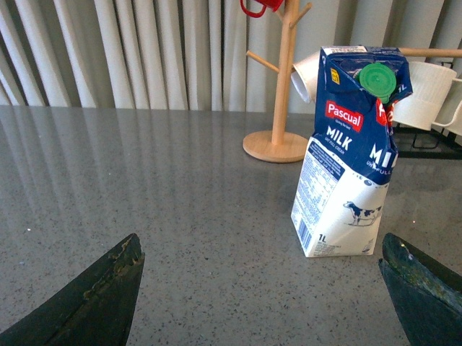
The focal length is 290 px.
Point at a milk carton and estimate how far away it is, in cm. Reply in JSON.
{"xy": [351, 153], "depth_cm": 25.1}
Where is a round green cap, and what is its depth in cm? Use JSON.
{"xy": [377, 78], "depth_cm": 23.0}
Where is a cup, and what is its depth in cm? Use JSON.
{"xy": [416, 111], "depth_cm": 46.5}
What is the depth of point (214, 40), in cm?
65.4
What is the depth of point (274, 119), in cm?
51.3
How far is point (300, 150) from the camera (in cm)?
51.4
